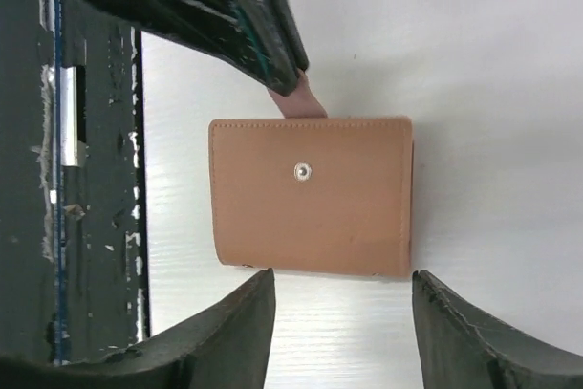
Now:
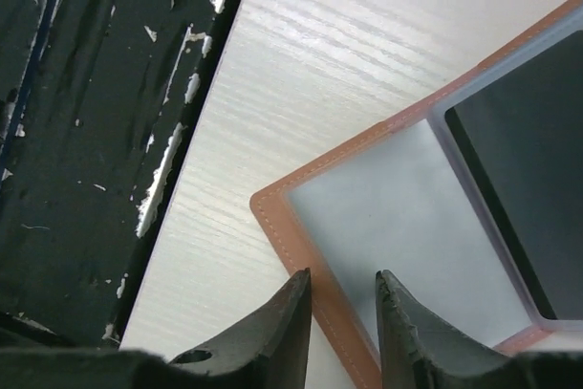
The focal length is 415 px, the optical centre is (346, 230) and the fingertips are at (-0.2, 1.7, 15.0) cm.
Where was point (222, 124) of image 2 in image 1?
[161, 278]
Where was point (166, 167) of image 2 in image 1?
[142, 317]
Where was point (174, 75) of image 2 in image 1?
[128, 263]
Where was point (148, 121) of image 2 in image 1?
[124, 296]
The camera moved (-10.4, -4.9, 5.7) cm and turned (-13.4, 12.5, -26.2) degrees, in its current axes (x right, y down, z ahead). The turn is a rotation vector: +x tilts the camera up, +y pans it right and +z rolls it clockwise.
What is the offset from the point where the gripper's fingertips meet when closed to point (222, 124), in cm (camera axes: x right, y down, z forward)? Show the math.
Match in image 1: (161, 278)
Lens distortion: small
With the camera's turn undone = (161, 278) rotated by (13.4, -12.5, 26.2) degrees = (56, 59)
Disparity in x = 56 − 222 = -166 px
Pixels from centre = 56 − 346 = -290 px
Depth = (focal length × move right − pixels from centre × move ahead) ÷ disparity = (415 × (-10.4) − (-290) × 5.7) ÷ (-166) = (-4316 − (-1653)) ÷ (-166) = -2663 ÷ (-166) = 16.0 cm
Right of the camera = (x − centre x) × depth ÷ focal length = (222 − 346) × 16.0 ÷ 415 = -4.8 cm
Down from the camera = (y − centre y) × depth ÷ focal length = (124 − 230) × 16.0 ÷ 415 = -4.1 cm
From the fingertips = (right, down, depth) − fingertips = (-4.8, -4.1, 16.0) − (-0.2, 1.7, 15.0) = (-4.6, -5.8, 1.0) cm
Would the fingertips close on that exact spot? no
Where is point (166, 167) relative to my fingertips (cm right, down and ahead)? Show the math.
Match in image 1: (142, 317)
Lens distortion: small
With the camera's turn undone = (142, 317) rotated by (13.4, -12.5, 26.2) degrees = (17, 90)
Disparity in x = 17 − 166 = -149 px
Pixels from centre = 17 − 346 = -329 px
Depth = (focal length × move right − pixels from centre × move ahead) ÷ disparity = (415 × (-10.4) − (-329) × 5.7) ÷ (-149) = (-4316 − (-1875.3)) ÷ (-149) = -2440.7 ÷ (-149) = 16.4 cm
Right of the camera = (x − centre x) × depth ÷ focal length = (166 − 346) × 16.4 ÷ 415 = -7.1 cm
Down from the camera = (y − centre y) × depth ÷ focal length = (167 − 230) × 16.4 ÷ 415 = -2.5 cm
From the fingertips = (right, down, depth) − fingertips = (-7.1, -2.5, 16.4) − (-0.2, 1.7, 15.0) = (-6.9, -4.2, 1.4) cm
Would the fingertips close on that exact spot? no
